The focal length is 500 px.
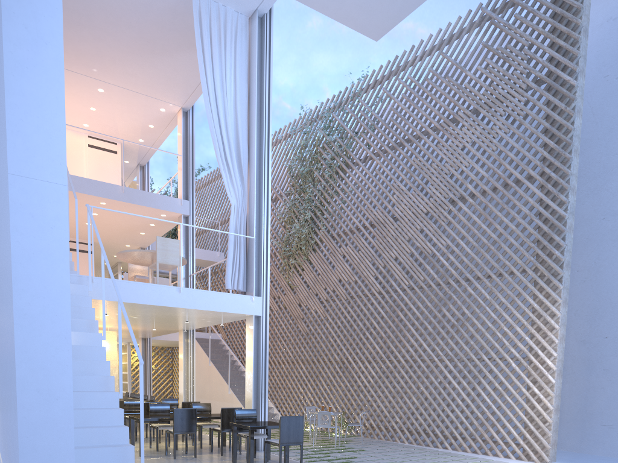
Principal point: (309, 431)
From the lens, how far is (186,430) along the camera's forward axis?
4.06m

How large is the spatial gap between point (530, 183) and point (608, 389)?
6.71 feet

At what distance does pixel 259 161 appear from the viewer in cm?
436

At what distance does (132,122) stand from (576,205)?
16.9 ft

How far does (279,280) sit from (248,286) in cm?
272

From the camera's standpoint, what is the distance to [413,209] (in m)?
5.19

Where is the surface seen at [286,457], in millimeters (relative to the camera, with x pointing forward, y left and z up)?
(3747, 166, -203)

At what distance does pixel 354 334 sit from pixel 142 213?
287 centimetres

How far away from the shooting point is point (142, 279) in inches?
187

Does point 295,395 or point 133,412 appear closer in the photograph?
point 133,412

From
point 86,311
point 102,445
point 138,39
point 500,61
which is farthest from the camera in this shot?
point 500,61

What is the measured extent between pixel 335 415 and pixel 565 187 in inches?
107

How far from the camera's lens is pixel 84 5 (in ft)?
13.6

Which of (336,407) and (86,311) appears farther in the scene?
(336,407)

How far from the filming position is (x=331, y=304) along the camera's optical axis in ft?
20.8

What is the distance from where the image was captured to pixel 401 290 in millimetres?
5441

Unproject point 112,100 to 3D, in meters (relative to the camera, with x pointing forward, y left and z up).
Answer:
(5.57, 2.20, 3.71)

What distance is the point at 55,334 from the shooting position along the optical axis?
189cm

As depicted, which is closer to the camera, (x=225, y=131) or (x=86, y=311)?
(x=86, y=311)

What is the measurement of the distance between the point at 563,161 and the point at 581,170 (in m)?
1.04

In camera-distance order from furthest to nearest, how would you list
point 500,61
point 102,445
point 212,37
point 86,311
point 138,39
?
point 500,61 > point 138,39 > point 212,37 > point 86,311 > point 102,445

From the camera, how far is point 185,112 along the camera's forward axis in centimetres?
578

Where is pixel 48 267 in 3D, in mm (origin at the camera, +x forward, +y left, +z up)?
(1861, 976, 611)
